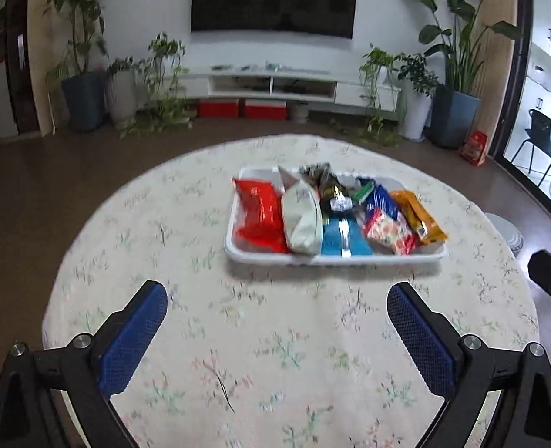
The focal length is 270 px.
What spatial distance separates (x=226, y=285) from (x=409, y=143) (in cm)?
215.4

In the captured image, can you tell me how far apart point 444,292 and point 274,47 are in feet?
7.345

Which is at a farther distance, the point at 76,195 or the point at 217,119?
the point at 217,119

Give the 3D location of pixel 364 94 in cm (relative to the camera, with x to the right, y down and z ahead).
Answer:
(69.1, -98.5, 182.1)

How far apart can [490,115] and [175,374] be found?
108.95 inches

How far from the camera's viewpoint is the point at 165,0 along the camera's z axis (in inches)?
59.84

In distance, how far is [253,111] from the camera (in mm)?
2070

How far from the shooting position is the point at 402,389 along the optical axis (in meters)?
0.198

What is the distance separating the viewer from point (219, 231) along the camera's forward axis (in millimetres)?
361

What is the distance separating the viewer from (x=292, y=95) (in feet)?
6.389

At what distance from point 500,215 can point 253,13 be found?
2.343 metres

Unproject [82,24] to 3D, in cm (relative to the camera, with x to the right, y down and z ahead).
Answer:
(-172.8, -172.9, 140.4)

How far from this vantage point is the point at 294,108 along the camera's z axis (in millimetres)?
2066

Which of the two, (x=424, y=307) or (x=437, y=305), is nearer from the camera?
(x=424, y=307)

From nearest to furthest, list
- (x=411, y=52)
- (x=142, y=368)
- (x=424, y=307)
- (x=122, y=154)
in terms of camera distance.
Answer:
(x=424, y=307) < (x=142, y=368) < (x=122, y=154) < (x=411, y=52)

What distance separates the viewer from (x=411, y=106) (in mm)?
1842

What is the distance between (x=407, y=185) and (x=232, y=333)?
42.6 cm

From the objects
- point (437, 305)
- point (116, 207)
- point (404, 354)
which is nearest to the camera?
point (404, 354)

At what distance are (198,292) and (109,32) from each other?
2.587 meters

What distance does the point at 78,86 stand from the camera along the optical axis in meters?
1.604

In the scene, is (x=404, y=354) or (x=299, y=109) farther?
(x=299, y=109)

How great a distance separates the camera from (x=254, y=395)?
19.9 cm

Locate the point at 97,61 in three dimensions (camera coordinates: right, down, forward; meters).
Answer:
(-1.605, -1.422, 1.683)
